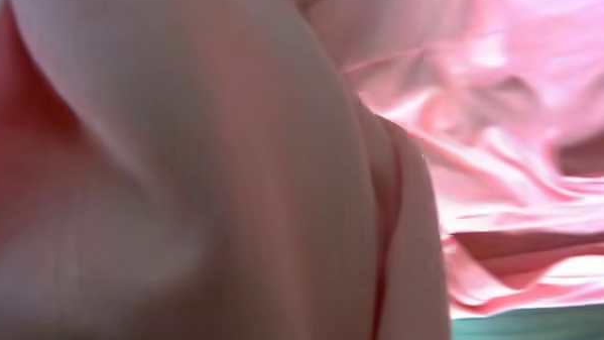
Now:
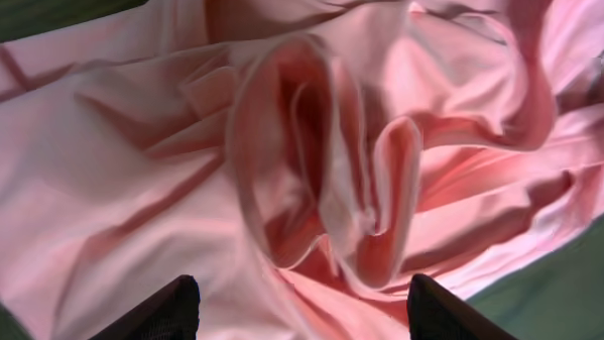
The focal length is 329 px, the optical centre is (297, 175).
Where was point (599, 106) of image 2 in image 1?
out of view
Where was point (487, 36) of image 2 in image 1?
out of view
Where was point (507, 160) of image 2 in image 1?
out of view
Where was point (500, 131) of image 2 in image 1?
out of view
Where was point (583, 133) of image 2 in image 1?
out of view
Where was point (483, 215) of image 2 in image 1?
out of view
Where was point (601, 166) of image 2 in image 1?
out of view
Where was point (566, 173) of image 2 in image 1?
out of view
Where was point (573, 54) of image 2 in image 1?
out of view
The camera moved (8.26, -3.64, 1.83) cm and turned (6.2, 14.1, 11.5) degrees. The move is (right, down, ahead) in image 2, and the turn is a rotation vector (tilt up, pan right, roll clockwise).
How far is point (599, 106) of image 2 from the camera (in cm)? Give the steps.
In image 1: out of view, so can't triangulate
Depth by eye ≈ 19.1 cm
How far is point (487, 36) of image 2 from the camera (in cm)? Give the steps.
In image 1: out of view, so can't triangulate
Depth by eye ≈ 17.3 cm
